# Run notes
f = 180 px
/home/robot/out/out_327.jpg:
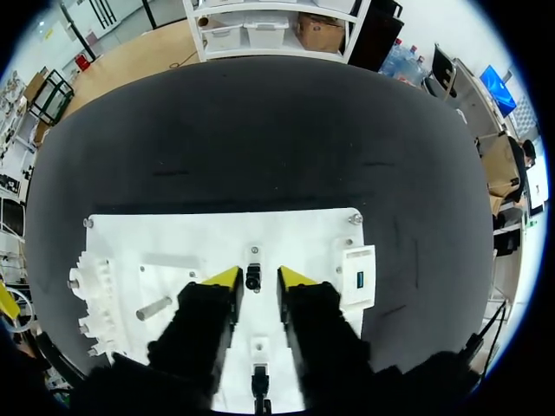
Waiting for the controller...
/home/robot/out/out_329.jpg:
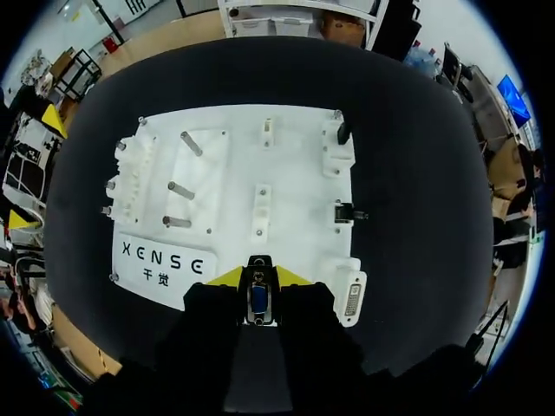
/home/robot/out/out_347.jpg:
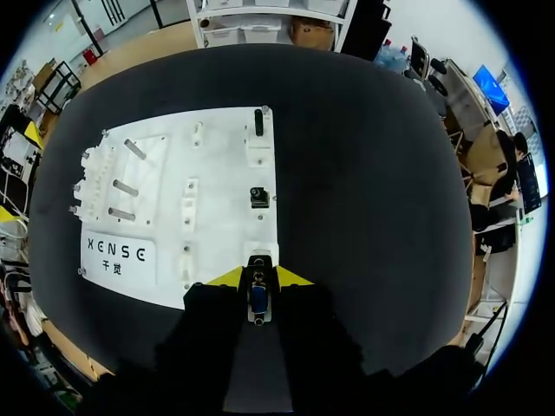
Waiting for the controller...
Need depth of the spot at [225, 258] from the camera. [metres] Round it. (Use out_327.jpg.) About 0.14 meters
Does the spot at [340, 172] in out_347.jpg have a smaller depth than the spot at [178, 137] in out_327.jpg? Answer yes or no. No
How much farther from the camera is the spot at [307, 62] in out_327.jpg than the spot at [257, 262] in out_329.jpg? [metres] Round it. 0.09 meters
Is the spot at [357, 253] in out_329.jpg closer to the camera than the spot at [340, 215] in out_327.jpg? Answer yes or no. No
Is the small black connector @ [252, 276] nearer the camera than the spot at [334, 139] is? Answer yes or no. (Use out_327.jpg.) Yes
